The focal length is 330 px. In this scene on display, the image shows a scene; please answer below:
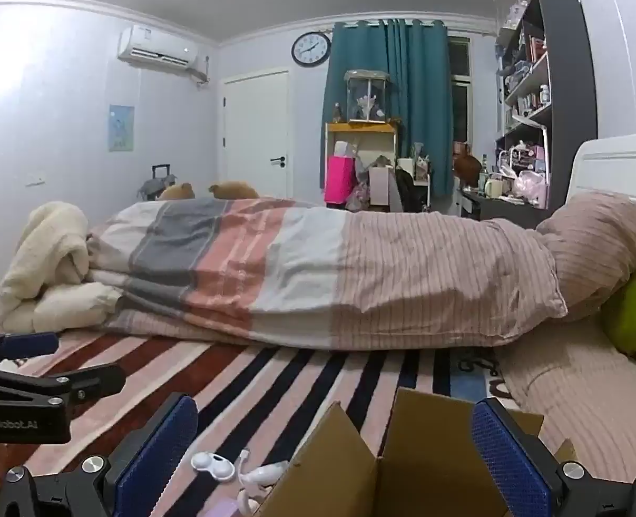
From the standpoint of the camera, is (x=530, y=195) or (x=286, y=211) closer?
(x=286, y=211)

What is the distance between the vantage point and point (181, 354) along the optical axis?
603mm

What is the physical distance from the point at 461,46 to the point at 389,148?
1353 millimetres

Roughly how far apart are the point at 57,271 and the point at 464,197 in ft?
7.471

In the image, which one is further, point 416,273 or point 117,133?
point 117,133

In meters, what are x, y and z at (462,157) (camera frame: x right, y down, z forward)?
(1.072, -0.795, 2.213)

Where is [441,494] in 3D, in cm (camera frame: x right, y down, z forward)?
(11.1, 20.7, 21.8)

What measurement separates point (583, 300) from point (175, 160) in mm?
3289

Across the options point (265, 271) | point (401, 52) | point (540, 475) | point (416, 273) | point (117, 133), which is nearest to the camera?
point (540, 475)

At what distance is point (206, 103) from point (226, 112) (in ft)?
0.873

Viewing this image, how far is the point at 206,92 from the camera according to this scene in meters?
3.172

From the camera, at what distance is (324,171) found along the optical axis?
10.079ft

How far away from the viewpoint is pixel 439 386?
1.670 ft

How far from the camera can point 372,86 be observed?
2.580m

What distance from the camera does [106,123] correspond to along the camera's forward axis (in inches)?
82.55

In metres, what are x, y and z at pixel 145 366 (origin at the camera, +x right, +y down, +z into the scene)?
(-0.343, 0.199, 0.548)

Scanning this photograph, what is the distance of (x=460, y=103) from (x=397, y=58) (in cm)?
71.7

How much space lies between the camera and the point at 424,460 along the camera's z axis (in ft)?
0.722

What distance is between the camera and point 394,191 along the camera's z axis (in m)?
2.044

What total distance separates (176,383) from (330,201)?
2429 mm

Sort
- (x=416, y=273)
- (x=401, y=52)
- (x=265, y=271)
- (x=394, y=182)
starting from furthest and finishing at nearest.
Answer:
(x=401, y=52)
(x=394, y=182)
(x=265, y=271)
(x=416, y=273)

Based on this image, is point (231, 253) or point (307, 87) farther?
point (307, 87)

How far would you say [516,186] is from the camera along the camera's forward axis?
139.7 centimetres
